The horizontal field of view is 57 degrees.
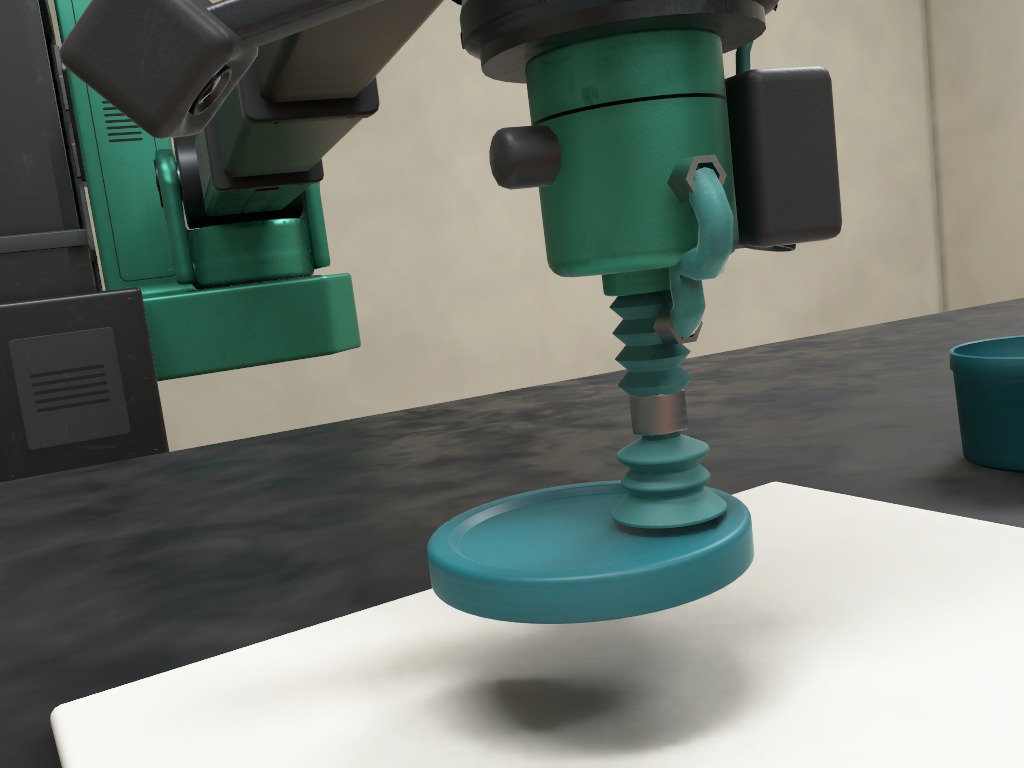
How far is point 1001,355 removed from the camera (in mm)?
405

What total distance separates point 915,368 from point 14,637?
1.769 feet

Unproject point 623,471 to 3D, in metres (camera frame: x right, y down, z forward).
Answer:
(0.052, 0.041, 0.442)

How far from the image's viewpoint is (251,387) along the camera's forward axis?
10.869ft

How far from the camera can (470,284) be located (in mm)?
3595

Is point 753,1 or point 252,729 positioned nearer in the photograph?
point 753,1

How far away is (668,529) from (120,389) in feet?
2.63

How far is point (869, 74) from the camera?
424.4 cm

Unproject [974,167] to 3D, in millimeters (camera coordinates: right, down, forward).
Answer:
(2069, -969, 4232)

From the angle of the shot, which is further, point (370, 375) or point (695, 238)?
point (370, 375)

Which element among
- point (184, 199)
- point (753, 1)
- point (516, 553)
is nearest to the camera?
point (753, 1)

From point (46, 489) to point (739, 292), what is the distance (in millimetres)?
3739

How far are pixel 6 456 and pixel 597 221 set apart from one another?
835mm

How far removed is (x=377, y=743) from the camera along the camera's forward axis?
0.659 ft

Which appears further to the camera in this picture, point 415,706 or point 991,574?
point 991,574

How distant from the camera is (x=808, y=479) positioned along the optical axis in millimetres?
389

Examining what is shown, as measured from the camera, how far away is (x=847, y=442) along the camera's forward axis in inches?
17.49

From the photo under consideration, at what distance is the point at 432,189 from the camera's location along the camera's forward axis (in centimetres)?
350.9

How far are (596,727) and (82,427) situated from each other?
0.80 meters

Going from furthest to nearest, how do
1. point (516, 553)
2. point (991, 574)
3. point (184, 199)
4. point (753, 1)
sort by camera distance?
point (184, 199), point (991, 574), point (516, 553), point (753, 1)

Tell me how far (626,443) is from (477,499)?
4.39 inches

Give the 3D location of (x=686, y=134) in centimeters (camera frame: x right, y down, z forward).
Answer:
(3.3, -4.7, 17.8)

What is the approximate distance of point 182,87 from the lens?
0.17 m
